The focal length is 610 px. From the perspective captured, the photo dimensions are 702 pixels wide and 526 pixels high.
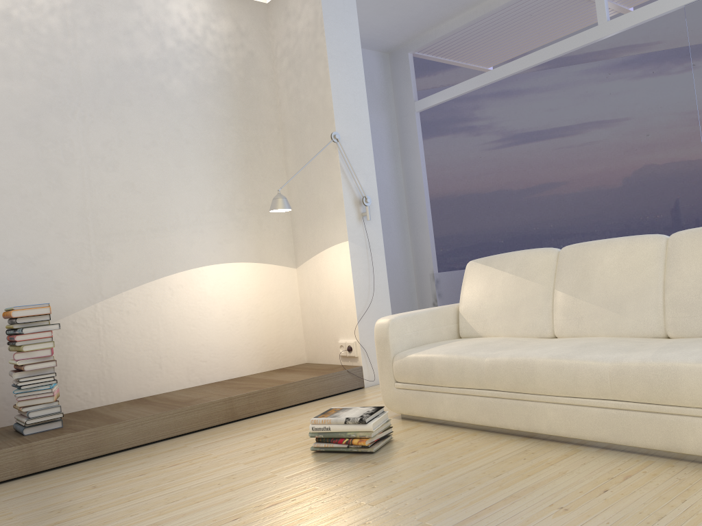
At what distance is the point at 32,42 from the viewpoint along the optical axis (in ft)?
12.8

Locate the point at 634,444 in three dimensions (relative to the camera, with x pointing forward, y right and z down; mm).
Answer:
(2341, 1092, 698)

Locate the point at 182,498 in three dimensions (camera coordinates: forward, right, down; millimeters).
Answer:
(2440, -678, 945)

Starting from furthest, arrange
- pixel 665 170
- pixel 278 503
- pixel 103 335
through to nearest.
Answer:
pixel 665 170, pixel 103 335, pixel 278 503

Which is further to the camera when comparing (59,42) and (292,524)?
(59,42)

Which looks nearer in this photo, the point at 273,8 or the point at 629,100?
the point at 273,8

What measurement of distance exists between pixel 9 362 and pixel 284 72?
2.95 m

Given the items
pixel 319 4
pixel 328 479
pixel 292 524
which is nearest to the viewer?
pixel 292 524

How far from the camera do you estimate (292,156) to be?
496 cm

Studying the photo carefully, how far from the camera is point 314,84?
4666 mm

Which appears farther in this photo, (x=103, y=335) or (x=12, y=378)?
(x=103, y=335)

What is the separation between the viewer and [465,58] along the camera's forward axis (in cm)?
789

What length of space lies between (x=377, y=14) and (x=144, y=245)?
378cm

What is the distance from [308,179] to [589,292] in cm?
246

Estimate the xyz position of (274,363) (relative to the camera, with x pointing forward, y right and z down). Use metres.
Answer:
(4.80, -0.60, 0.79)

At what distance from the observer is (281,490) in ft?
7.86

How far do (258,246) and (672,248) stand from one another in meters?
2.98

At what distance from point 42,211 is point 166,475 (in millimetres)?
2008

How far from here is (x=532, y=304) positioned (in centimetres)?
331

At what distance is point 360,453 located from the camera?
2784 mm

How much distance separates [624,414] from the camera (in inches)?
93.1

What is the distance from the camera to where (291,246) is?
5.01m

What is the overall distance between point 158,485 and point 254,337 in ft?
6.90
